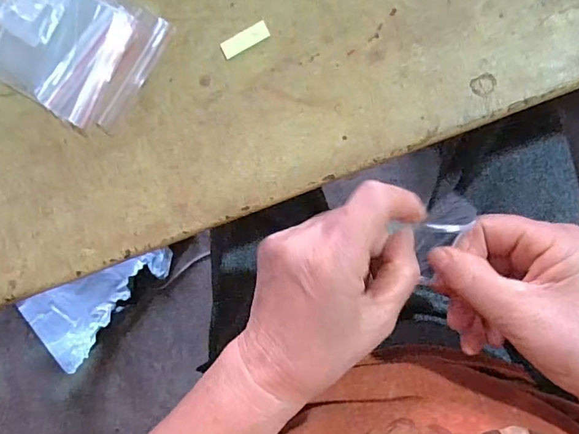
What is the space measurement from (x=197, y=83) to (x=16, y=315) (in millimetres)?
1008

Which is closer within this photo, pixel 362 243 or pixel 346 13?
pixel 362 243

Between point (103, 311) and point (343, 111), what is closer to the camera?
point (343, 111)

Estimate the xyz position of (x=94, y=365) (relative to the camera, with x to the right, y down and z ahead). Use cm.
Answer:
(-45.5, 34.6, 102.4)

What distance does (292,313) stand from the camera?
0.222 m

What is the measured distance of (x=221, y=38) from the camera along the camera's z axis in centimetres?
25.2

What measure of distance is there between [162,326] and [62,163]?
84.0cm

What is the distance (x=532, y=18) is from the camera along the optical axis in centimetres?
22.9

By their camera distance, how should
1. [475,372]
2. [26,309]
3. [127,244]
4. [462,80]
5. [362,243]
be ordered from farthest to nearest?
[26,309], [475,372], [127,244], [462,80], [362,243]

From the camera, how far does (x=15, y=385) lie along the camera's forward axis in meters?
1.072

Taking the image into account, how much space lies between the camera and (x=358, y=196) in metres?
0.215

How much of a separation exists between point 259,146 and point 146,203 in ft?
0.246

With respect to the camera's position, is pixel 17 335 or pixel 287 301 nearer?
pixel 287 301

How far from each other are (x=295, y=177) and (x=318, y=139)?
0.080ft

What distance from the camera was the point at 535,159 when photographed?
43.0 centimetres

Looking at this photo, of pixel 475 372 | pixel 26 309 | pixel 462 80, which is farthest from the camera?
pixel 26 309

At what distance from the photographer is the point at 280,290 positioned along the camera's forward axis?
0.743ft

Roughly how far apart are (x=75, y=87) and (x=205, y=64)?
8.0cm

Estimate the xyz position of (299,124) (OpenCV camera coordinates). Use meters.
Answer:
(0.006, -0.051, 0.245)

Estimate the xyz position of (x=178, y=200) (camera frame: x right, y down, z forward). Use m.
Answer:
(-0.065, -0.010, 0.256)

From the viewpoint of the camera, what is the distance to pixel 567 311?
211 millimetres

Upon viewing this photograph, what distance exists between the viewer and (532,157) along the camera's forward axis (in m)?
0.431

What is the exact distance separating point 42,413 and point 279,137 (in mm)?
1145
